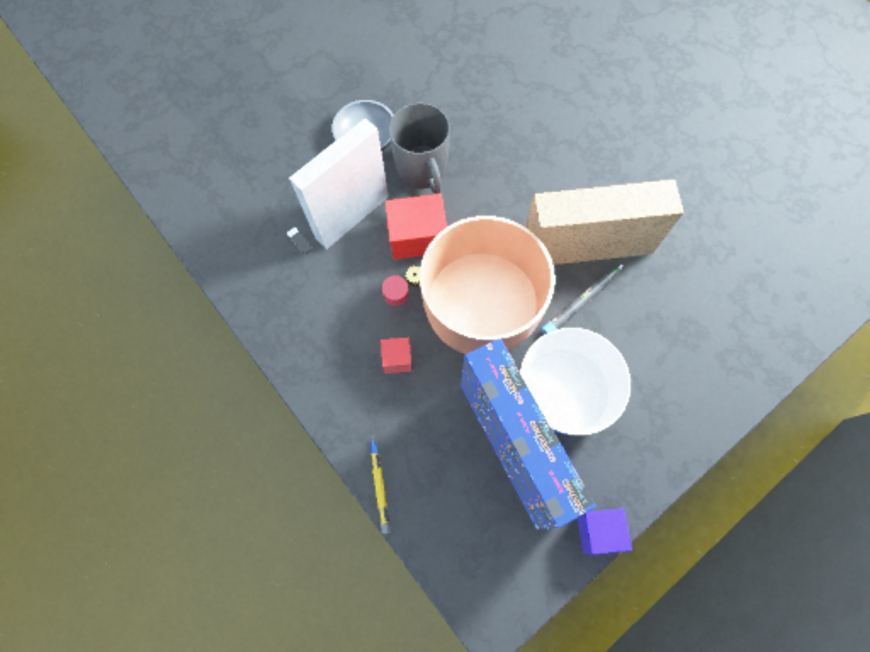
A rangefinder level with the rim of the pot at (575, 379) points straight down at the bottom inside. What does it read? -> 0.056 m
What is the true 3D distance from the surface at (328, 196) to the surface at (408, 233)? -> 0.111 m
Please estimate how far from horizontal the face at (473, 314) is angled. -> 0°
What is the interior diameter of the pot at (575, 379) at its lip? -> 0.124 m
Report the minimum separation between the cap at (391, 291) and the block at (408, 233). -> 0.034 m
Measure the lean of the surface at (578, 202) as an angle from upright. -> 90°
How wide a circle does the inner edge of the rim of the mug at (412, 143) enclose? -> 0.076 m
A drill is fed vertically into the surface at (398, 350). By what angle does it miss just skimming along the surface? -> 90°
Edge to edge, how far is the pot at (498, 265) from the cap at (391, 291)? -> 0.022 m
